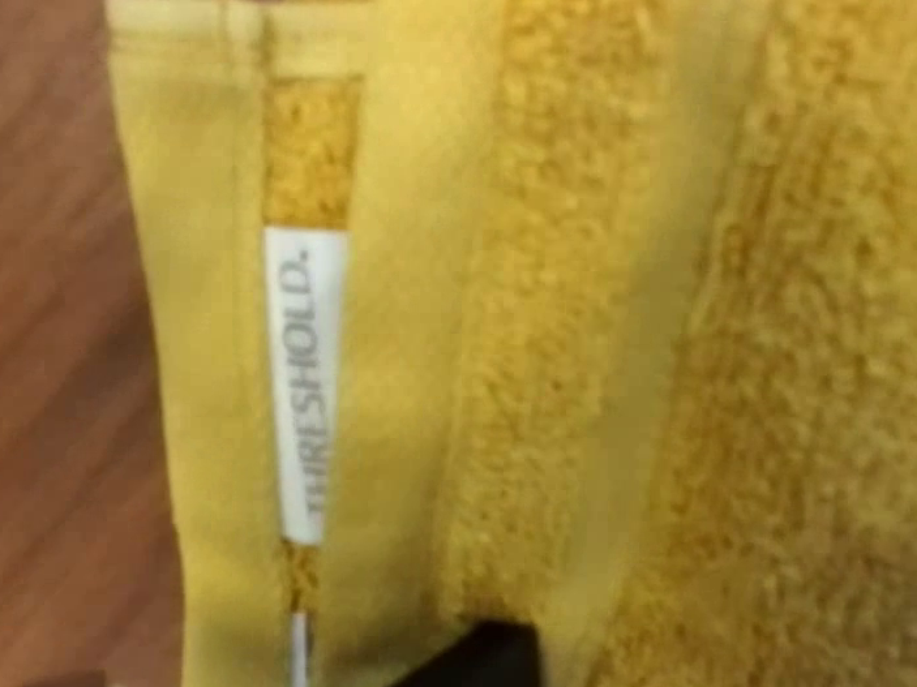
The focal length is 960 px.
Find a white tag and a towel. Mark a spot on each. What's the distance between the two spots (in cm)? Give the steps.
White tag: at (301, 252), depth: about 12.7 cm
Towel: at (870, 336), depth: about 12.4 cm
Offset in the image plane: about 7.5 cm
Depth offset = 12.7 - 12.4 = 0.3 cm
Total distance = sqrt(offset in the image plane^2 + depth offset^2) = sqrt(7.5^2 + 0.3^2) = 7.5 cm
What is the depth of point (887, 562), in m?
0.134
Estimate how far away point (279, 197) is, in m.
0.125
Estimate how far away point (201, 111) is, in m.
0.124
